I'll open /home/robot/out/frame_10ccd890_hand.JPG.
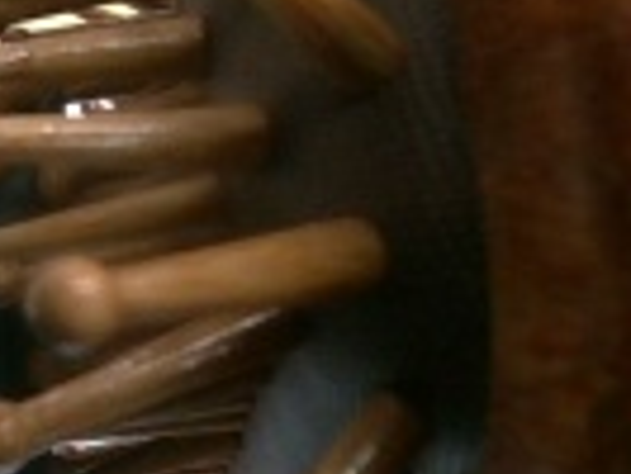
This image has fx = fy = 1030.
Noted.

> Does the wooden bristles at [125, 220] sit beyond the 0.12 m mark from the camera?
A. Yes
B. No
B
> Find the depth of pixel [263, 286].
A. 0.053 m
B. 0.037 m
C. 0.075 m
C
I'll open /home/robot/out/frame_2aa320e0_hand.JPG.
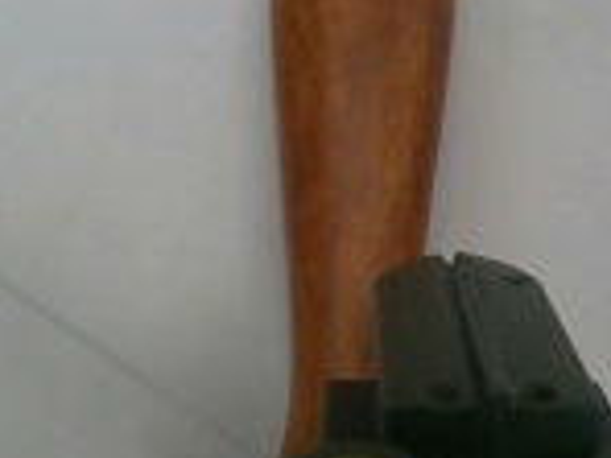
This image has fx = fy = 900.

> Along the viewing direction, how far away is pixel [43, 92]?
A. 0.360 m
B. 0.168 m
B
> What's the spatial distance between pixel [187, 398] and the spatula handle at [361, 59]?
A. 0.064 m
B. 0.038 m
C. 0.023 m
A
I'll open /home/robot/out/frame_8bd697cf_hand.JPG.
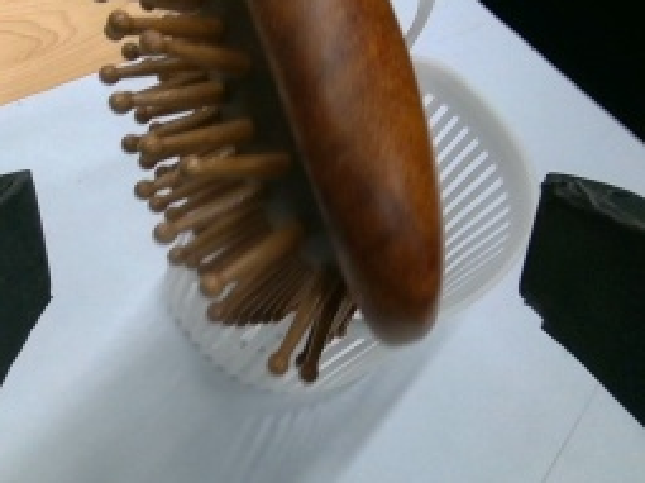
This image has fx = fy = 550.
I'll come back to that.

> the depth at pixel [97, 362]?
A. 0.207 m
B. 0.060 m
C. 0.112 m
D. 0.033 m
A
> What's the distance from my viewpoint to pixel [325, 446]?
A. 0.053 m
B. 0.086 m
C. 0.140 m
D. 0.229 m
D
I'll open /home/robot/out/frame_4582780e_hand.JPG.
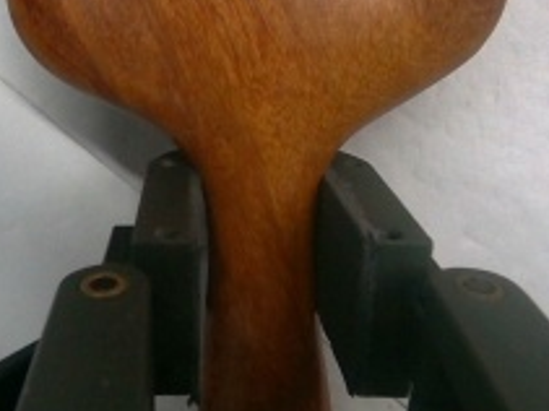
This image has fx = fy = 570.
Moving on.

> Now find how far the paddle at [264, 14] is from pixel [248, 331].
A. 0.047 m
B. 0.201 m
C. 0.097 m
A
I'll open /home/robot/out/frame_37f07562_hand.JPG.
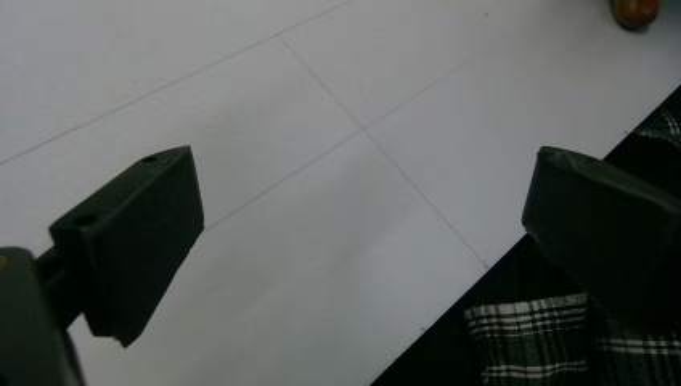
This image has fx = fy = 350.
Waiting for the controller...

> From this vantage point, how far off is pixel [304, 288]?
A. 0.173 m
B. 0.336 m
A
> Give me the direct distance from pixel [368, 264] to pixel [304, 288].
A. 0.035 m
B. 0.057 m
A
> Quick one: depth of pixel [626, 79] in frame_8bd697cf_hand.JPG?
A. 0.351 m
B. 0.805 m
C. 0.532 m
C
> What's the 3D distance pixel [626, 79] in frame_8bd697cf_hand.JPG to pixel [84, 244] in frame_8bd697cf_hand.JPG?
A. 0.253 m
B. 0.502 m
B
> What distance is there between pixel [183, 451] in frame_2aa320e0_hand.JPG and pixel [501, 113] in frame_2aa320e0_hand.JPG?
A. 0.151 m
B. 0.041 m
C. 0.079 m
C
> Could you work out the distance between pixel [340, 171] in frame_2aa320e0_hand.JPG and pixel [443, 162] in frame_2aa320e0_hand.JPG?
0.028 m
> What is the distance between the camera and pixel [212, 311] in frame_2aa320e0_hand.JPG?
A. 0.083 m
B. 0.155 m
B
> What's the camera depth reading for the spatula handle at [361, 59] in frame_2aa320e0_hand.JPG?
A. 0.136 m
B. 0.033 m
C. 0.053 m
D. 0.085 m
A
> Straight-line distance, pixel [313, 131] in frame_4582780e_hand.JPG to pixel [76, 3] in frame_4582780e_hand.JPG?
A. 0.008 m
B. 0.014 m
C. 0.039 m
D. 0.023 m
C
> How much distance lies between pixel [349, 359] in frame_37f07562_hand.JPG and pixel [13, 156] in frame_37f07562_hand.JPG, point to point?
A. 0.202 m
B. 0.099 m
A
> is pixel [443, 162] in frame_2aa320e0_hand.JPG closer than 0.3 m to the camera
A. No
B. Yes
B
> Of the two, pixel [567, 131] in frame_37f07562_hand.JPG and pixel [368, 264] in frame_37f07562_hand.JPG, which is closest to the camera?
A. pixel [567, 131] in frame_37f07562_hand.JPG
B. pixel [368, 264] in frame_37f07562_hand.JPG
B
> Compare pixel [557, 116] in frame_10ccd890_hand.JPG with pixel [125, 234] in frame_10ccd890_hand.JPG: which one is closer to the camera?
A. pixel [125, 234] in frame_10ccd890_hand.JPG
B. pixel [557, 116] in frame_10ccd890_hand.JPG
B
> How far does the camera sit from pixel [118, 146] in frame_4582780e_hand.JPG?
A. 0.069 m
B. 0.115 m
B
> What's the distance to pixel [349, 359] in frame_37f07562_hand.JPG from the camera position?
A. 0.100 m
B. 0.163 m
B
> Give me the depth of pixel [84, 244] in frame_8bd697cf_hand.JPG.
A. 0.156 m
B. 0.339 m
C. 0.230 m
C
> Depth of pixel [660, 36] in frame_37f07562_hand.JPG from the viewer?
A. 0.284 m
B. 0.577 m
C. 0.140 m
A
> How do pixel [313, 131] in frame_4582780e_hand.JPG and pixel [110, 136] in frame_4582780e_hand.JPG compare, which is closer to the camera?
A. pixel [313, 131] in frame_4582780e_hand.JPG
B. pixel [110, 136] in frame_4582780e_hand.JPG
A
